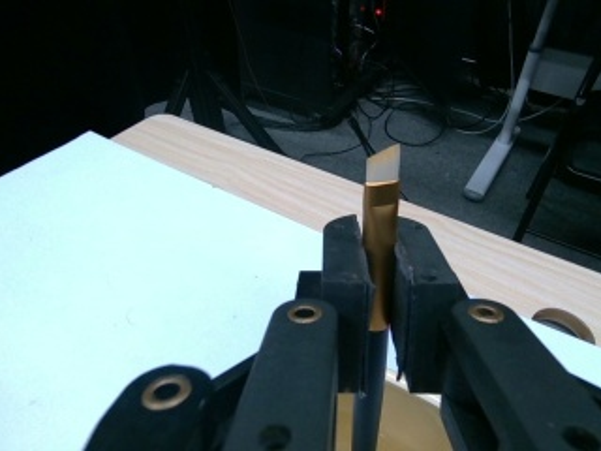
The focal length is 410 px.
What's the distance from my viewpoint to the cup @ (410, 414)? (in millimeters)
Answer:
about 168 mm
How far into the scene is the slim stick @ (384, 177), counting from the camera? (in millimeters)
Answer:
about 89 mm
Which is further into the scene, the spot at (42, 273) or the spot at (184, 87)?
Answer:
the spot at (184, 87)
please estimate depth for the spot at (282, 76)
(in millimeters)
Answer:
about 1673 mm
